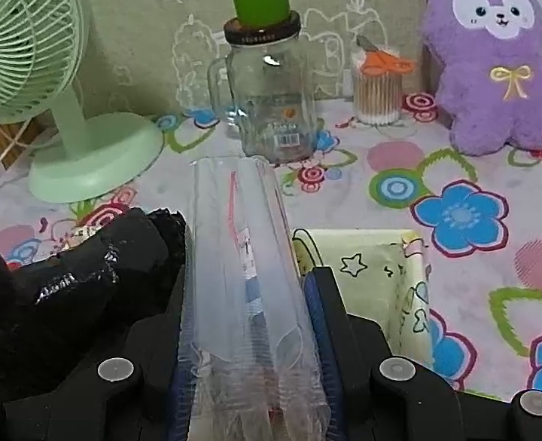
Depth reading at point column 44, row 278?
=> 4.2 in
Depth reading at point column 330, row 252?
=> 9.2 in
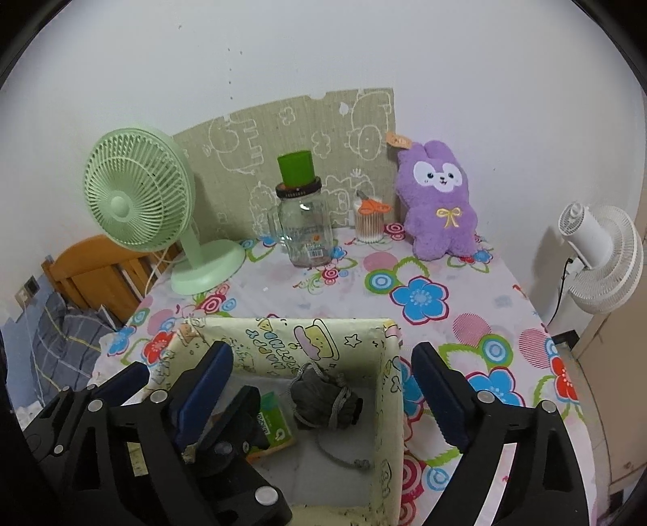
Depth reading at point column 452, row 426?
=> 2.6 in
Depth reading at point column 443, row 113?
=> 14.2 in
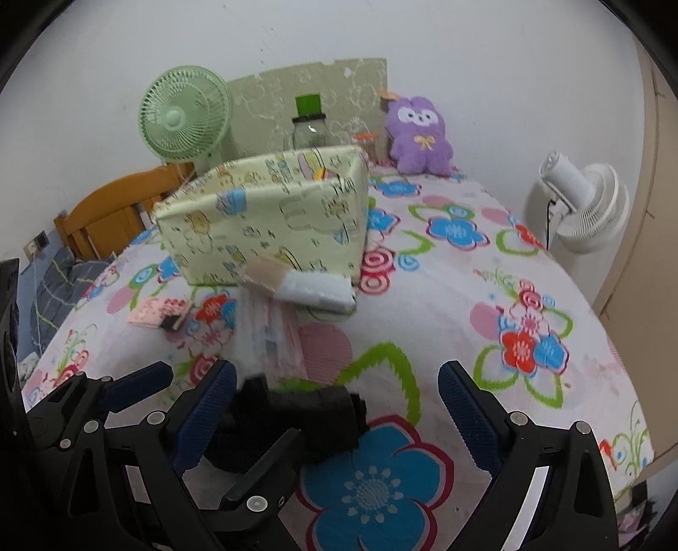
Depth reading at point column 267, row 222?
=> 7.8 in
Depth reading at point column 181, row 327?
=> 8.5 in
